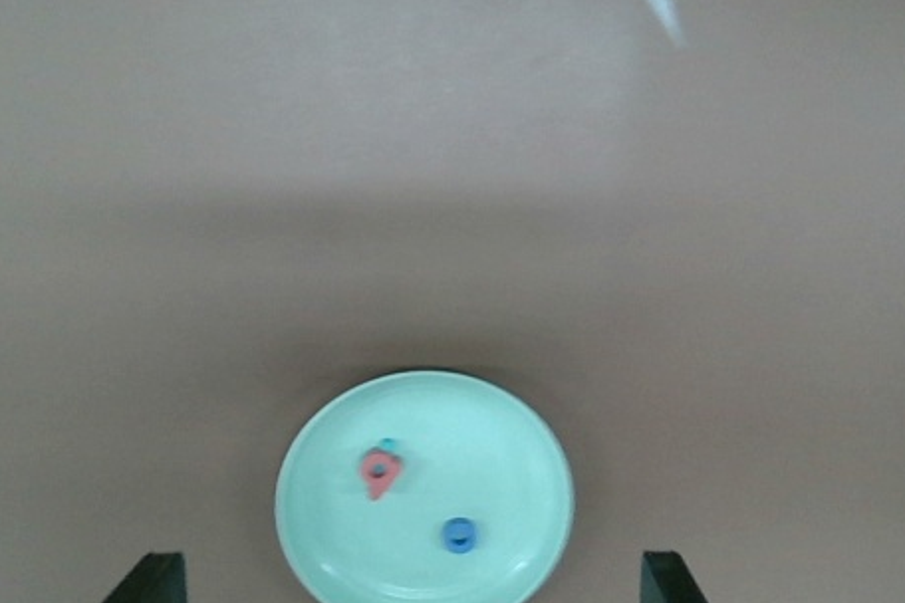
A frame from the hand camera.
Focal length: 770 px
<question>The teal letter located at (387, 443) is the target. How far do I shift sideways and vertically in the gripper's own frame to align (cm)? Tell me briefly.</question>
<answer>It's 4.3cm left and 8.4cm down in the gripper's frame.</answer>
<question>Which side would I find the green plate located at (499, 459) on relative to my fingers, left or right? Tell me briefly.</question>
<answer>It's right for the green plate located at (499, 459).</answer>
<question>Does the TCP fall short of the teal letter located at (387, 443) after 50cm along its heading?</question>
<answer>no</answer>
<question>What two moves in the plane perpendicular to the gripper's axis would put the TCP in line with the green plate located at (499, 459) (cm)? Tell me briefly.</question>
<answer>Go 3.4cm right and 9.7cm down.</answer>
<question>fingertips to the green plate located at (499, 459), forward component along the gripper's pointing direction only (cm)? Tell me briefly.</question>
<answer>Close to 36.9cm.</answer>
